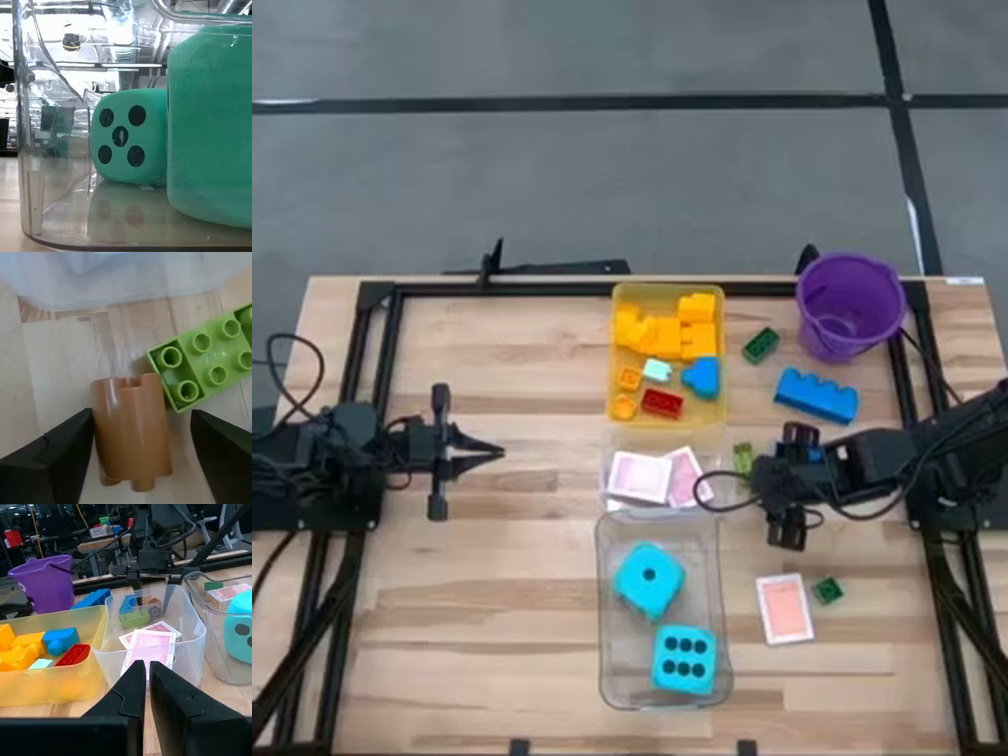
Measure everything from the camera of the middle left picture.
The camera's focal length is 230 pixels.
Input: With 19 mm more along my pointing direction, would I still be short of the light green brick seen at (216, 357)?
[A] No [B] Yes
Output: [A]
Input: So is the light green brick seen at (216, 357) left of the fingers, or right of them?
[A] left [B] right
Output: [B]
